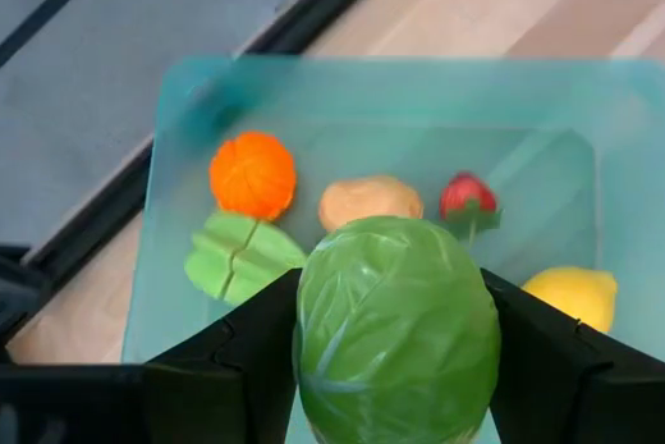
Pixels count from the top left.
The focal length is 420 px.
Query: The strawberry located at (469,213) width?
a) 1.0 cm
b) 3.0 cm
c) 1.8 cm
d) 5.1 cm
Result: b
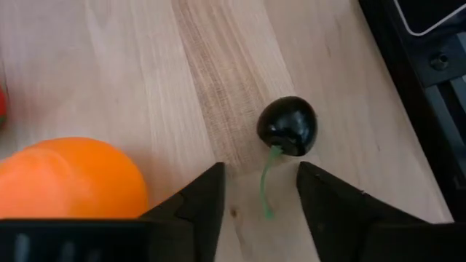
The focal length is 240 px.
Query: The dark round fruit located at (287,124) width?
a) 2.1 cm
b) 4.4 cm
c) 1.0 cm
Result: a
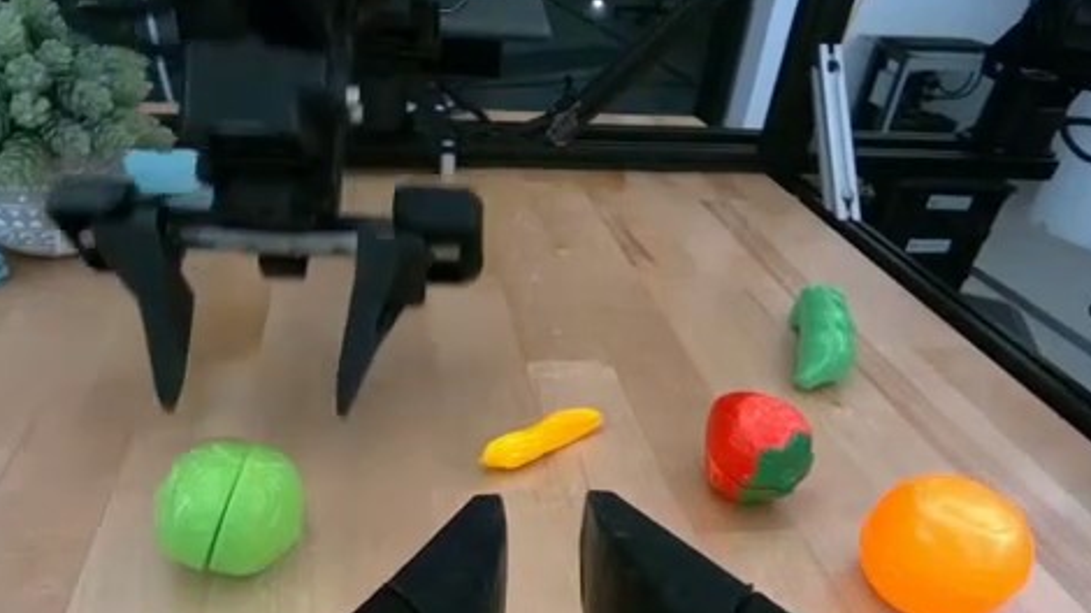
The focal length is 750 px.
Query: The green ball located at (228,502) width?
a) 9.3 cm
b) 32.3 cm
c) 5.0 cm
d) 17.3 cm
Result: c
